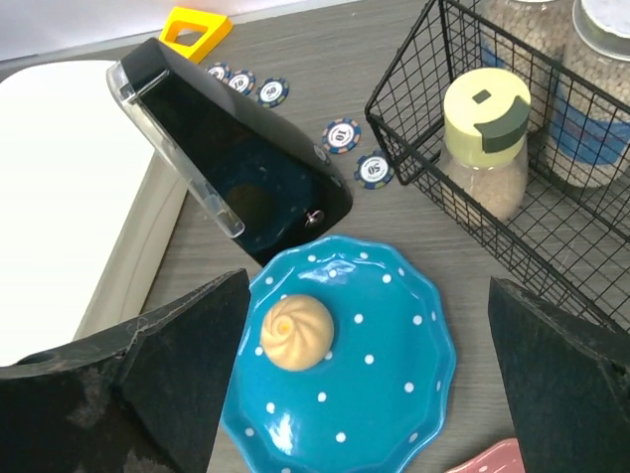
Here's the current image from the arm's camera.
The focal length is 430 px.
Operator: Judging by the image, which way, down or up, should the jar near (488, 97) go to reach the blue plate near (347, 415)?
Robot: Down
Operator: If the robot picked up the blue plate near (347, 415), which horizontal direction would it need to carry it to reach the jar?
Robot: Right
